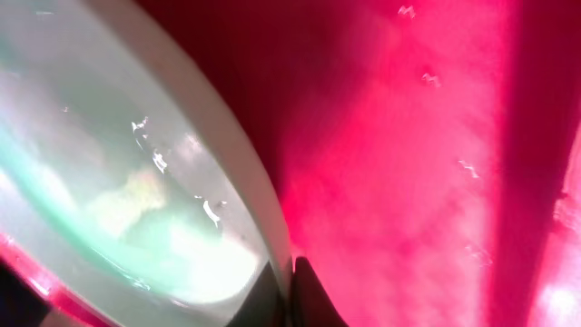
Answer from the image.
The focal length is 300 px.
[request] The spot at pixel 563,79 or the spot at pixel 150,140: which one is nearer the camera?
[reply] Pretty sure it's the spot at pixel 563,79.
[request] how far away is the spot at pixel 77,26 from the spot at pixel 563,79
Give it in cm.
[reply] My estimate is 13.5 centimeters.
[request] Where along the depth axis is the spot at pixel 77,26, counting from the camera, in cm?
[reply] Somewhere near 9.4 centimeters.
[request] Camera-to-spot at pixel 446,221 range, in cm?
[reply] Roughly 9.6 centimeters.
